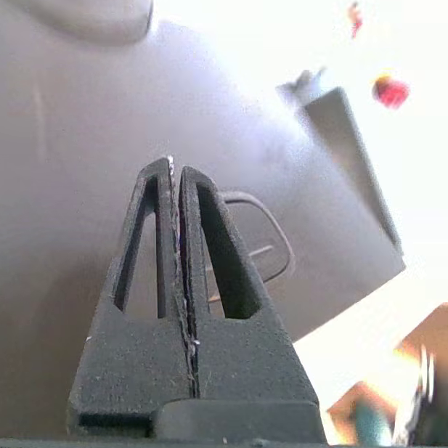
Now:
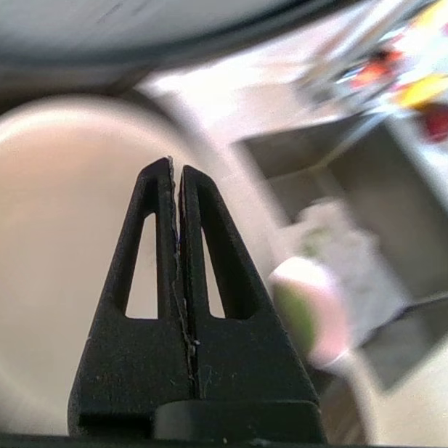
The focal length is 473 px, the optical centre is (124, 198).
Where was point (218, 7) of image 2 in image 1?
out of view
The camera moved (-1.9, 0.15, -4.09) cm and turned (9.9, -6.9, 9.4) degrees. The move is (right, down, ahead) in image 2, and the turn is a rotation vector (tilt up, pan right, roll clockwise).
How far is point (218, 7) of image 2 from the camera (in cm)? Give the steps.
Match in image 1: out of view, so can't triangulate
Estimated depth ≈ 31.0 cm
